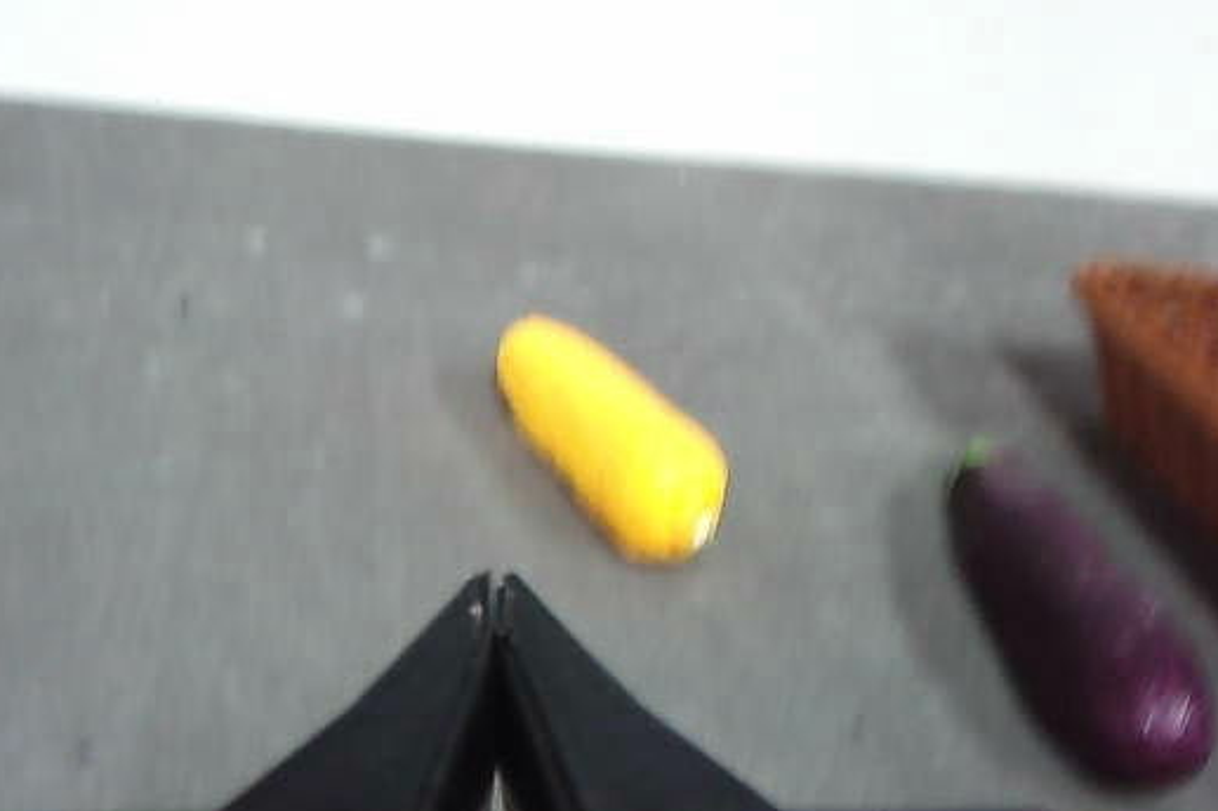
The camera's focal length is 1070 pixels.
### How far is the small yellow vegetable at (616, 437) to the basket at (1164, 371)?
A. 242 mm
B. 2107 mm
C. 1023 mm
D. 497 mm
A

### Is the small yellow vegetable at (616, 437)'s width under 40 mm?
A. Yes
B. No
B

### Which one's further back, the small yellow vegetable at (616, 437) or the basket at (1164, 371)?
A. the basket
B. the small yellow vegetable
A

### Tell me how far into the scene the dark purple eggplant at (1082, 618) sits, measured from the camera.
A. 710 mm
B. 3347 mm
C. 1541 mm
D. 327 mm
D

